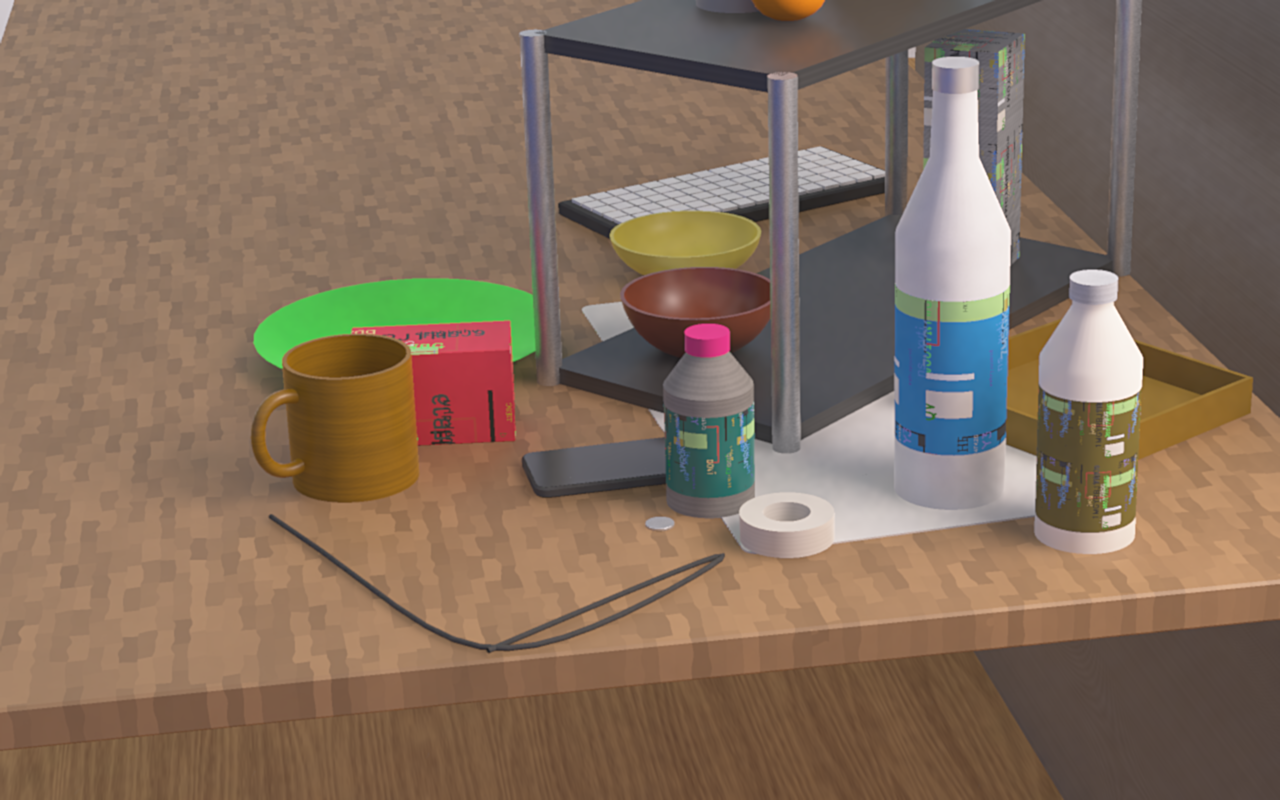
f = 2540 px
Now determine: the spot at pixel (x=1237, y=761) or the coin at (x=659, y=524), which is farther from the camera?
the spot at pixel (x=1237, y=761)
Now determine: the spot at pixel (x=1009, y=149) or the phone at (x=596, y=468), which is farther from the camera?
the spot at pixel (x=1009, y=149)
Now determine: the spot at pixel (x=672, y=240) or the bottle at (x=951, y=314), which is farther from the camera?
the spot at pixel (x=672, y=240)
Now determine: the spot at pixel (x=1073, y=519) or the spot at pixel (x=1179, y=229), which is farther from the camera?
the spot at pixel (x=1179, y=229)
